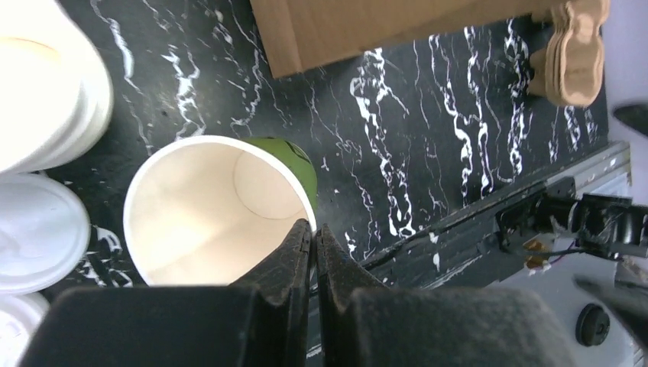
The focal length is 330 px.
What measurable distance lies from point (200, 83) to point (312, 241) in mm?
256

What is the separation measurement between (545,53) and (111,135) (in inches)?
22.83

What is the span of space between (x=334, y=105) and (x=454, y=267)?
0.989 feet

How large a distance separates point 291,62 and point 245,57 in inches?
2.29

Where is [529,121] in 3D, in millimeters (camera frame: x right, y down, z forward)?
(342, -104, 528)

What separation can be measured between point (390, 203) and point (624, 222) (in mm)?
300

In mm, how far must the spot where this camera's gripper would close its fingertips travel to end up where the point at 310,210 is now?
15

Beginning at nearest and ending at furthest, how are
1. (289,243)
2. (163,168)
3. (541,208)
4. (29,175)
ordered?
(289,243)
(163,168)
(29,175)
(541,208)

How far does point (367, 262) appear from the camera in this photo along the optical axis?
42.0cm

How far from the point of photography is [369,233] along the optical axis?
0.417m

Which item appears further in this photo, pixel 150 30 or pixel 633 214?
pixel 633 214

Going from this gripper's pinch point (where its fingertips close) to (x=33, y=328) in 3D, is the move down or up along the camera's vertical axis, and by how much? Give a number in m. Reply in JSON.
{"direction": "down", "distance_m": 0.095}

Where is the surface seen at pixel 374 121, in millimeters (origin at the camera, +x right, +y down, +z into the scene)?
(68, -79, 402)

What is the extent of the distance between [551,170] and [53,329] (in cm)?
68.5

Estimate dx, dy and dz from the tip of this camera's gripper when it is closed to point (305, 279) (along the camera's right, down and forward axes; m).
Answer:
(-0.001, 0.007, -0.062)

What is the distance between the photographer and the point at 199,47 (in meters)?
0.312

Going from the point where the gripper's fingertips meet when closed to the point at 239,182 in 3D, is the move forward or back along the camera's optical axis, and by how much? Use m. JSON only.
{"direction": "forward", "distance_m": 0.043}

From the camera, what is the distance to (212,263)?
0.170 meters

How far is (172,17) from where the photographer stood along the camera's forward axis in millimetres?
299

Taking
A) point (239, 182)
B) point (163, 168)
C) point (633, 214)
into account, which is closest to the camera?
point (163, 168)

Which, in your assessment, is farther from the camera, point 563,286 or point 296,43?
point 563,286

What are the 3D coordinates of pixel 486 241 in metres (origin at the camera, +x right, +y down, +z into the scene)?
(0.262, 0.085, 0.512)

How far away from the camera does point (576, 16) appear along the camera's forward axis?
0.458m

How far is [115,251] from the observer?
299 millimetres

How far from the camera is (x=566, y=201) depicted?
50.1 centimetres

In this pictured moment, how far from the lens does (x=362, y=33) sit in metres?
0.200

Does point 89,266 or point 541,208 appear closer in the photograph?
point 89,266
